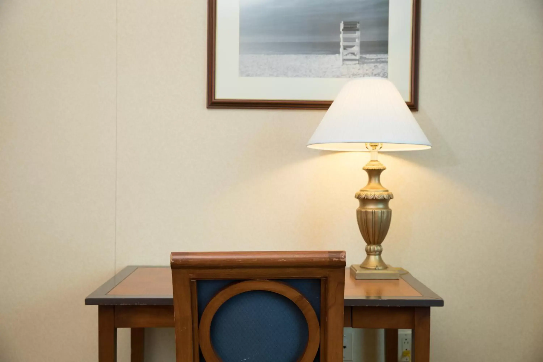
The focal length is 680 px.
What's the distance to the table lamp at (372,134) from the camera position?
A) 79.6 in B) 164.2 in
A)
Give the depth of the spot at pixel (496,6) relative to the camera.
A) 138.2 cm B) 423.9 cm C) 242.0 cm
C)
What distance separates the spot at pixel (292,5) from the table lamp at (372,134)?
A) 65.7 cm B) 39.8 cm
A)
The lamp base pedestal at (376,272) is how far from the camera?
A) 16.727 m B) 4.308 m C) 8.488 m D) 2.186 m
D)
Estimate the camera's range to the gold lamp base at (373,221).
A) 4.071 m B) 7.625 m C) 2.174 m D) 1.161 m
C)
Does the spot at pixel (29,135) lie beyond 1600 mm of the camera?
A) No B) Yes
B)
